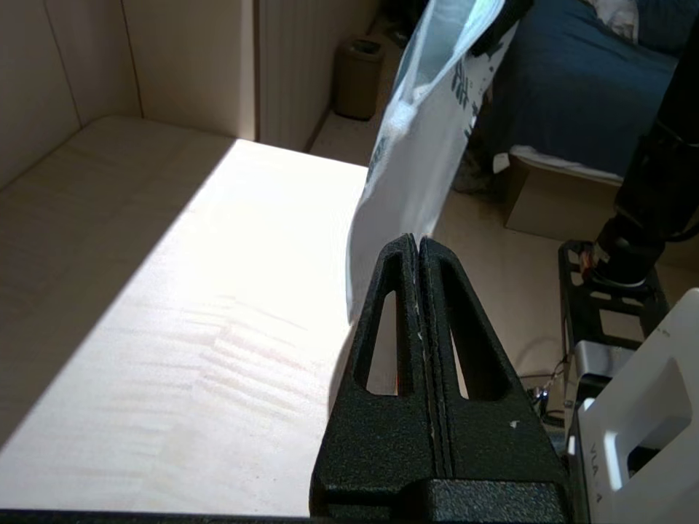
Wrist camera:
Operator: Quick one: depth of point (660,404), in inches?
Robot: Looks like 16.6 inches.
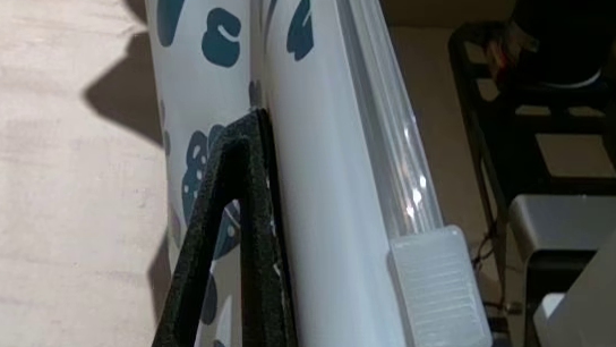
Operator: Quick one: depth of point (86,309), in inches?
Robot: Looks like 9.9 inches.
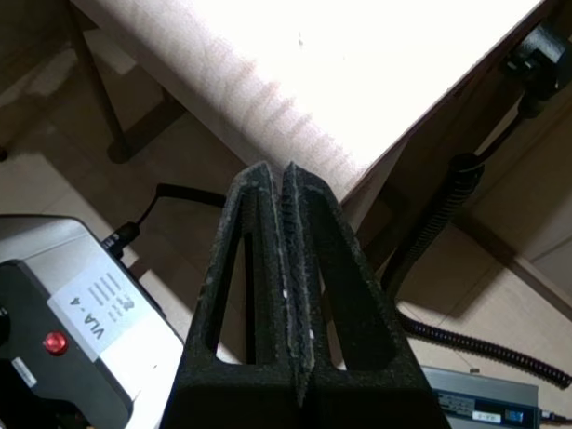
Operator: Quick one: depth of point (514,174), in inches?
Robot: Looks like 33.2 inches.
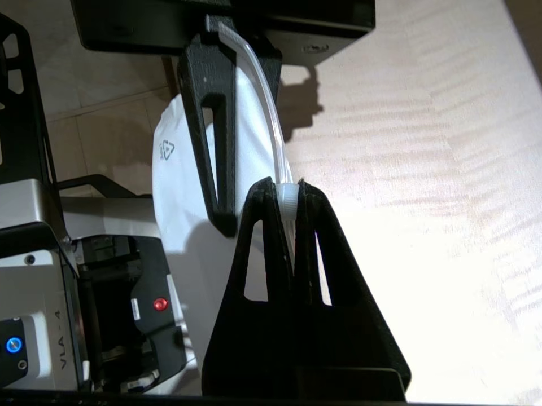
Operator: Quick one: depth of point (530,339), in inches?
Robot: Looks like 9.1 inches.
